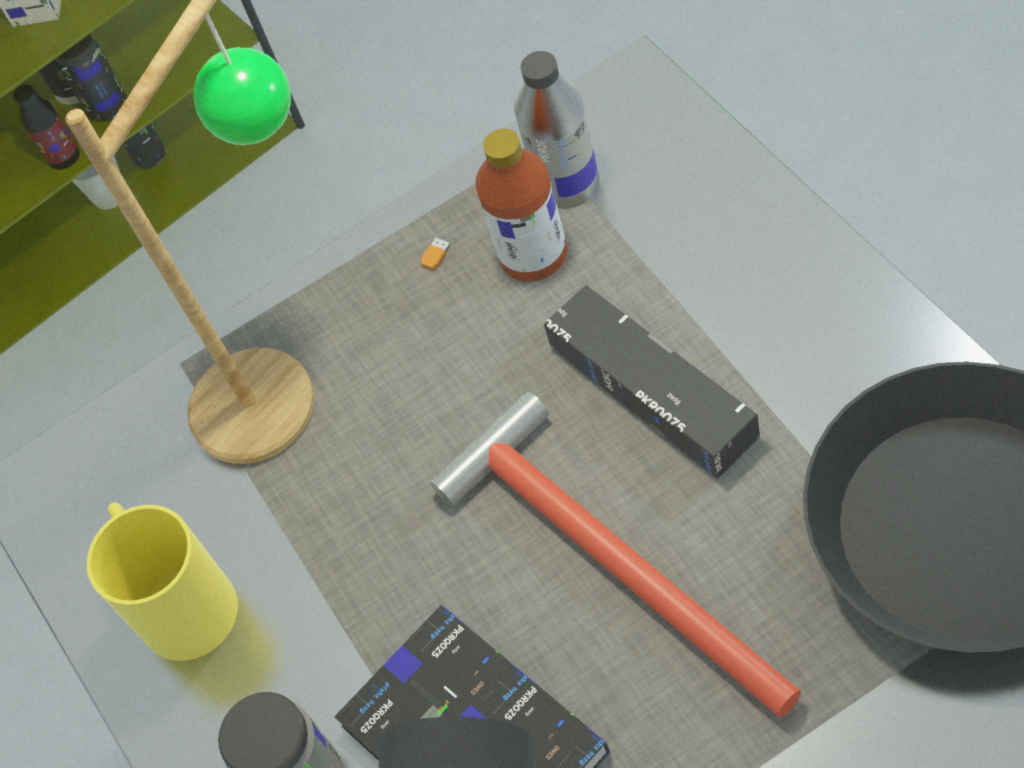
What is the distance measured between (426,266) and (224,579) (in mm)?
337

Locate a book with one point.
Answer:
(467,687)

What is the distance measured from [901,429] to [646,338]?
0.215m

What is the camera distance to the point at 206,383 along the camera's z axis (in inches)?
58.89

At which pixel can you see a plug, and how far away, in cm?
(434, 254), 153.0 cm

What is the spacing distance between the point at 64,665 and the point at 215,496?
920 mm

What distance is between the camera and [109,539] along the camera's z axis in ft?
4.376

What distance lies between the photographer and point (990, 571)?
129.5cm

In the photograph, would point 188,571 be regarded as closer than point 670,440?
Yes

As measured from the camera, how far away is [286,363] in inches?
58.72

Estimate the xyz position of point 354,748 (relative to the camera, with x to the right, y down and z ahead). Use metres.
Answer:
(-0.120, 0.277, 1.317)

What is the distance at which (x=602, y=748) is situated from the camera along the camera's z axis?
1.269 meters

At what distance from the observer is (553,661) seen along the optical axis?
4.344 ft

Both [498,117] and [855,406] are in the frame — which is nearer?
[855,406]

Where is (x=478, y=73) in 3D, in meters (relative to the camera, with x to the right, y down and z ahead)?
(-0.051, -0.476, 2.658)

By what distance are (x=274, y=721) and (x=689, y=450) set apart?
0.392 metres

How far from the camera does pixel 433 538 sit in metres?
1.396

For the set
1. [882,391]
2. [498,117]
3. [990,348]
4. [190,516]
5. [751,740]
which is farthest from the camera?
[498,117]

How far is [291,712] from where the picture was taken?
1.227m
